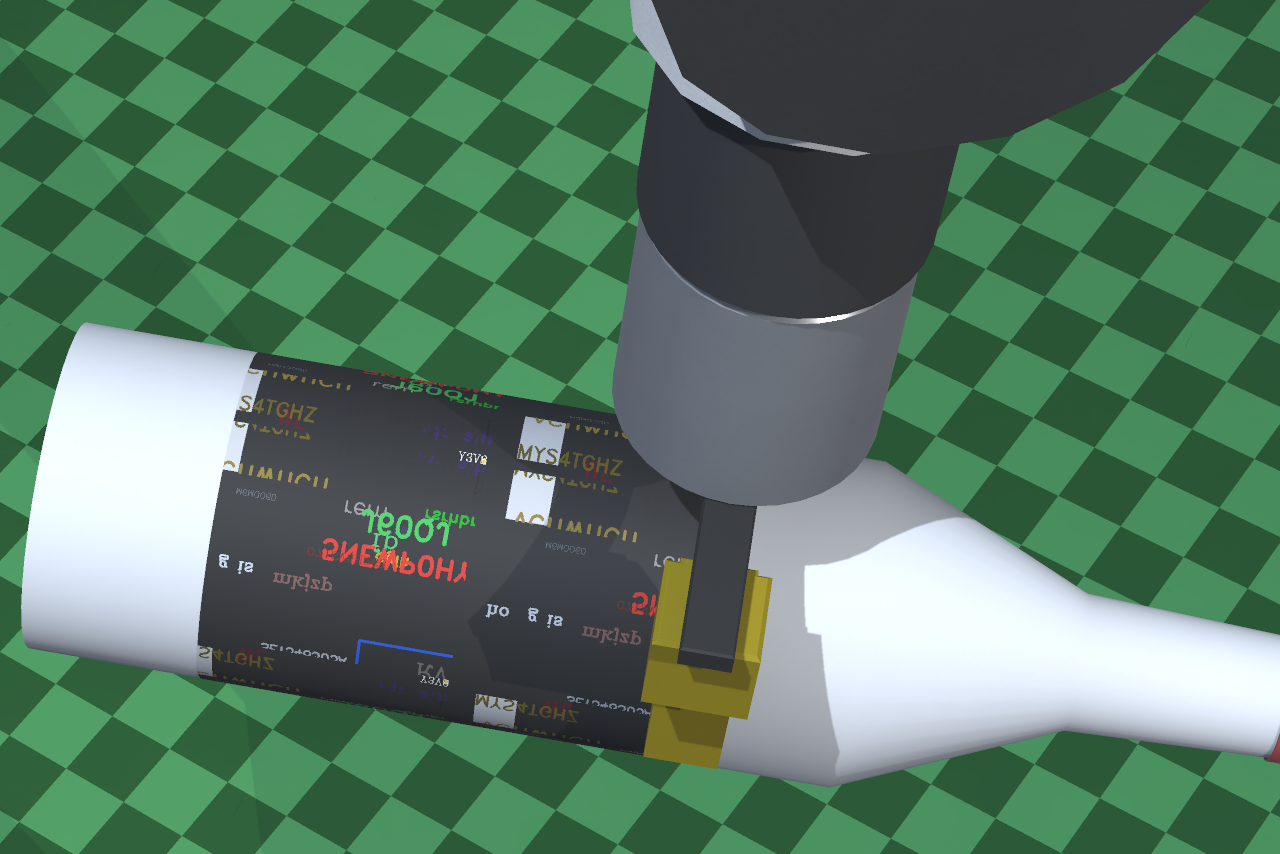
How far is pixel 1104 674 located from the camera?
2.988 ft

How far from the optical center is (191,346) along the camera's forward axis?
36.06 inches

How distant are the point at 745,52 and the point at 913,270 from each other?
0.122 m

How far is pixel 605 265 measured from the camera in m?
2.556

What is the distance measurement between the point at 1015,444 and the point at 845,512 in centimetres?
156.4

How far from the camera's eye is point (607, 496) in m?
0.894

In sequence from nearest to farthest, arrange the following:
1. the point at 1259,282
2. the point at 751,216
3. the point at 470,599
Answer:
the point at 751,216 < the point at 470,599 < the point at 1259,282

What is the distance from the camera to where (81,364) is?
0.901 m

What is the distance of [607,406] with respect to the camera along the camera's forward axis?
8.157 feet

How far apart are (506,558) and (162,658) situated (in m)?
0.084

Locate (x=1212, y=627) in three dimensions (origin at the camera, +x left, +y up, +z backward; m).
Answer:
(-0.131, -0.046, -0.920)

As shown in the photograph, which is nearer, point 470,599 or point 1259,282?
point 470,599

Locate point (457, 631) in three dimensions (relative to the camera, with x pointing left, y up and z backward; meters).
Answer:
(0.040, -0.045, -0.892)

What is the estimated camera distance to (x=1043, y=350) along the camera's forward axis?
249.4cm

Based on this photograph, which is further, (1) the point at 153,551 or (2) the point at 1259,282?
(2) the point at 1259,282

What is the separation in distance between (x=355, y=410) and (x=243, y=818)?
1.444m

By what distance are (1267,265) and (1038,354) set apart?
161 mm

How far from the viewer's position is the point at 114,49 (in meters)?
2.694

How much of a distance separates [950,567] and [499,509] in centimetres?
10.2

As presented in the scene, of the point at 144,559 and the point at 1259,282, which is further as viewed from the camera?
the point at 1259,282

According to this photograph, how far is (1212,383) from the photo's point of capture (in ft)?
8.108

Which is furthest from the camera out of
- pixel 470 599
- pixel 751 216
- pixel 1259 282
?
pixel 1259 282

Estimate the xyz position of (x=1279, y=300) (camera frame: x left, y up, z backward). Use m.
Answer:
(-0.398, 0.079, -2.508)
